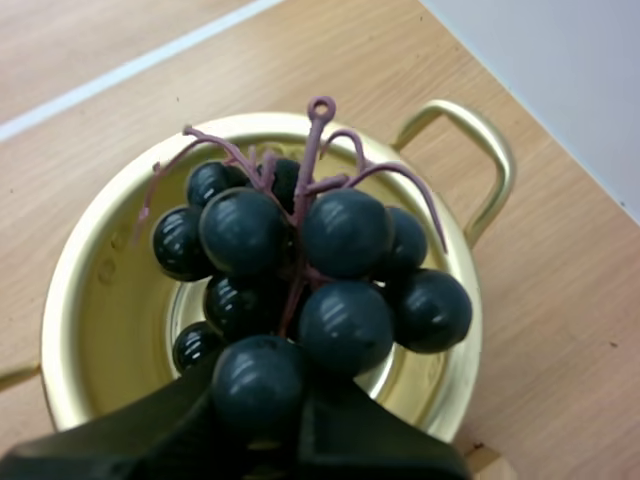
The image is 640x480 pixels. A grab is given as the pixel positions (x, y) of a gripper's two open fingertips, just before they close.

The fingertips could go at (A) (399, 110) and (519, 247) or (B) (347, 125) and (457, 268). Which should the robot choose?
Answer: A

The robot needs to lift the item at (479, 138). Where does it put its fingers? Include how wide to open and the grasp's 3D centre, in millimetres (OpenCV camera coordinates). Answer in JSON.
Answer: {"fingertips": [[408, 107], [505, 261]], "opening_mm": 83, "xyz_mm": [57, -28, 168]}

